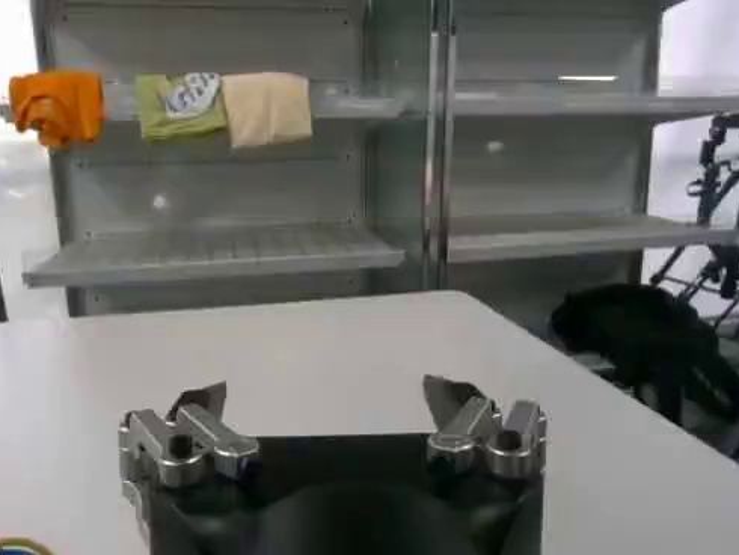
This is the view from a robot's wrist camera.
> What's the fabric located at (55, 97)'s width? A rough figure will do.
18 cm
